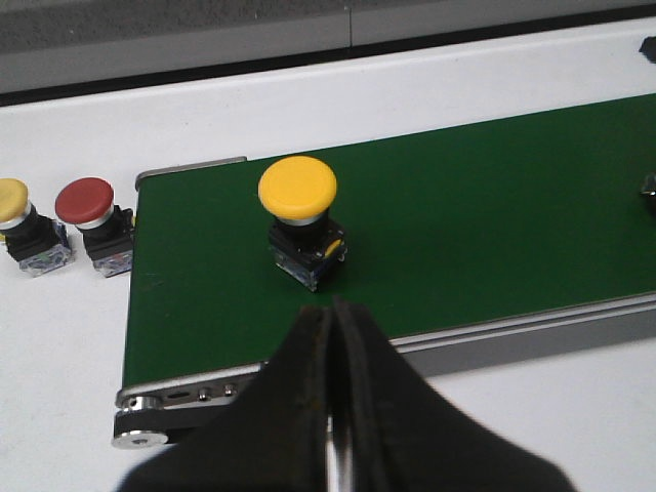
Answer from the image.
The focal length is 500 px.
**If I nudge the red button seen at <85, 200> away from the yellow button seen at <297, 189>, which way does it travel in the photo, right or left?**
Left.

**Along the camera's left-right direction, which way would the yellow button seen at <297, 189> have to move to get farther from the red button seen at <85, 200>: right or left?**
Right.

